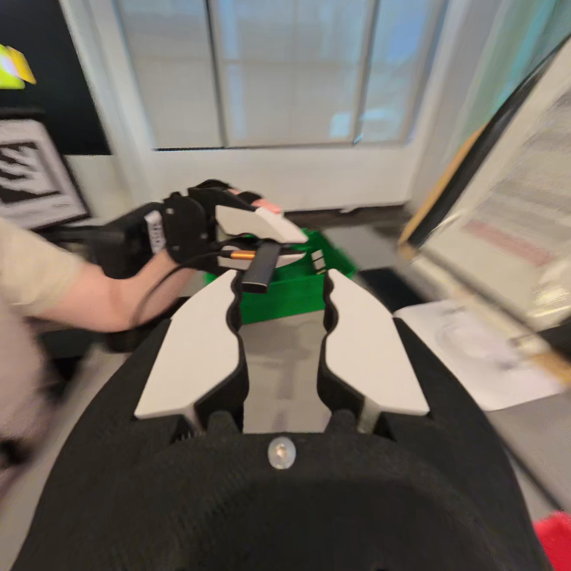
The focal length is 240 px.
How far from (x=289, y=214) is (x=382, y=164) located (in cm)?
132.8

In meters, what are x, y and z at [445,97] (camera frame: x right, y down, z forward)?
(1.775, -2.093, 2.666)

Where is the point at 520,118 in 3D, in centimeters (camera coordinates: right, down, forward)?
(31.6, -22.4, 32.2)

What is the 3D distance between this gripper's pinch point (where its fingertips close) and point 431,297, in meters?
0.538

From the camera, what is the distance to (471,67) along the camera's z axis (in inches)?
93.22

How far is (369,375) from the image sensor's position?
0.232 feet

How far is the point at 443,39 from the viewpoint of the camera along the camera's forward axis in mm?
2430

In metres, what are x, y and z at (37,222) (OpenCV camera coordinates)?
(-0.751, -0.192, 0.726)

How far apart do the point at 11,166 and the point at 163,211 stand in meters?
0.773

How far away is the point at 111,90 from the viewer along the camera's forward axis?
2.090 m

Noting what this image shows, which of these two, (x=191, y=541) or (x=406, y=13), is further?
(x=406, y=13)

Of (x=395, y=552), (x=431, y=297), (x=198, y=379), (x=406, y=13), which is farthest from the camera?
(x=406, y=13)

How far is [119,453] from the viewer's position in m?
0.053

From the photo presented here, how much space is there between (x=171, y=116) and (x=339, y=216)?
2.102 meters

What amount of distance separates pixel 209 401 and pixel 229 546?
0.031 meters

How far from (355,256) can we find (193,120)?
256.1 cm

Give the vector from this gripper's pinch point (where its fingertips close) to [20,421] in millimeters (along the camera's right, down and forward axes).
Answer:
(-360, 193, 181)

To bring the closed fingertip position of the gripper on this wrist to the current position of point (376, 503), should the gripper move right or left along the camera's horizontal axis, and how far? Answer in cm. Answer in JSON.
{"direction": "right", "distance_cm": 1.8}

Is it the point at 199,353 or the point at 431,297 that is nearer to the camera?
the point at 199,353

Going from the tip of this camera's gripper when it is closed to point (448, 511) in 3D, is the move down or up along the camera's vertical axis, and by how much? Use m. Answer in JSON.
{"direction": "down", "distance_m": 0.047}

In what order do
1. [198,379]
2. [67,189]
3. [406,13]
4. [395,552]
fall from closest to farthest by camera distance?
[395,552], [198,379], [67,189], [406,13]

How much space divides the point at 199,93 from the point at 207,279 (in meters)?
2.640

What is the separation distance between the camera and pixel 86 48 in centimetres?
187.4

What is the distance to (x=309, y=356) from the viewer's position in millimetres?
424

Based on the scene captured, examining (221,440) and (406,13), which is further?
(406,13)

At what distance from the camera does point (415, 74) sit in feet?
8.592

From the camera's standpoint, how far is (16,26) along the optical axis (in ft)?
2.901
